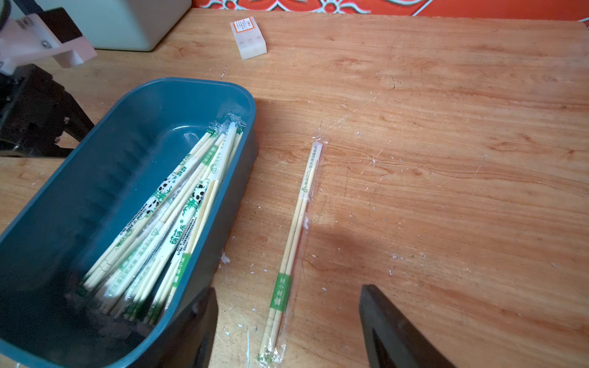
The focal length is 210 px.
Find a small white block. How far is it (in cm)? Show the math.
Position in the image: (250, 41)
Edge pixels: (236, 42), (261, 33)
Size in the image = √((261 − 236)² + (42 − 33)²) = 27 px
Real size ≈ 4.7 cm
Distance from the camera = focal length × real size ÷ size in the image = 210 × 4.7 ÷ 27 = 36.6 cm
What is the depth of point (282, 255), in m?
0.201
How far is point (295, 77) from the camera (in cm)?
33.2
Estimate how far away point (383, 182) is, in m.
0.230
